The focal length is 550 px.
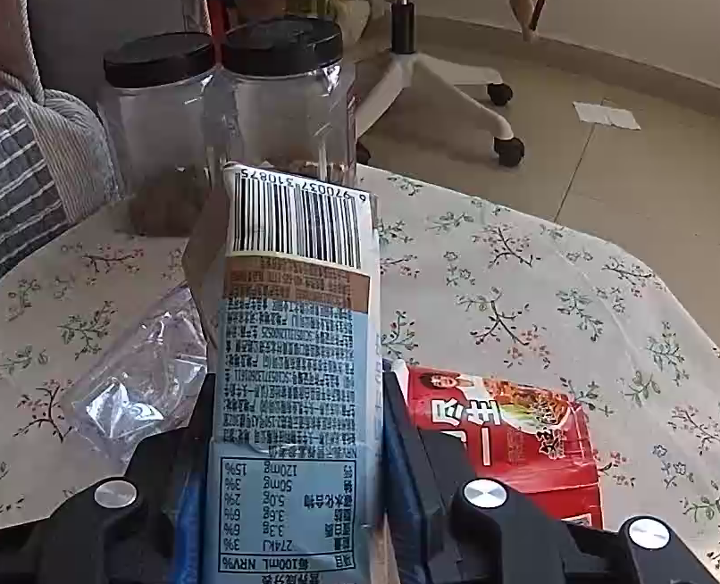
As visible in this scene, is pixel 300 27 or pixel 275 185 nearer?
pixel 275 185

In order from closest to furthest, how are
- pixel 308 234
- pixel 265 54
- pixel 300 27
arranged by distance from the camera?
pixel 308 234 < pixel 265 54 < pixel 300 27

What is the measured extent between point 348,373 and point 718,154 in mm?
1460

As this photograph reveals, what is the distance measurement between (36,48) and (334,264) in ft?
1.454

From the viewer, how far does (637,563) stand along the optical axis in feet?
0.209

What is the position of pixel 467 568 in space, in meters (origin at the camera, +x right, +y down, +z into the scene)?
(0.016, 0.040, 0.072)

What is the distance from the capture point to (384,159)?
3.536ft

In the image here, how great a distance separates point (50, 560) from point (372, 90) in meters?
1.119

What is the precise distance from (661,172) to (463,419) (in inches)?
43.84

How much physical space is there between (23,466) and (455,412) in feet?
0.822

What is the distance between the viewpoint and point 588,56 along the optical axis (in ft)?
4.905

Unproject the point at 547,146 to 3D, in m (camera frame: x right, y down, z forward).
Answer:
(0.419, -0.313, 1.144)

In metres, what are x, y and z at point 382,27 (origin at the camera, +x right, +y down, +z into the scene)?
(0.093, -0.902, 1.739)

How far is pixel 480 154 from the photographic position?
1.106 meters

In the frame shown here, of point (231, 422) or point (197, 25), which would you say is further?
point (197, 25)

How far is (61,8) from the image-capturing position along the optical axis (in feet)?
1.266

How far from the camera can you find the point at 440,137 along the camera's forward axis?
115.6 centimetres

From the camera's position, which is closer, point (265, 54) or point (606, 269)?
point (265, 54)

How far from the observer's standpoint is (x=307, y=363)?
9.8 cm

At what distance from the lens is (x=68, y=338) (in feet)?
1.171

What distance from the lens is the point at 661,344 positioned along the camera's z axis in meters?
0.373

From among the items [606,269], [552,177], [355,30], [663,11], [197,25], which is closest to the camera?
[606,269]

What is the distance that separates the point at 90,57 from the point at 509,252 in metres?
0.414
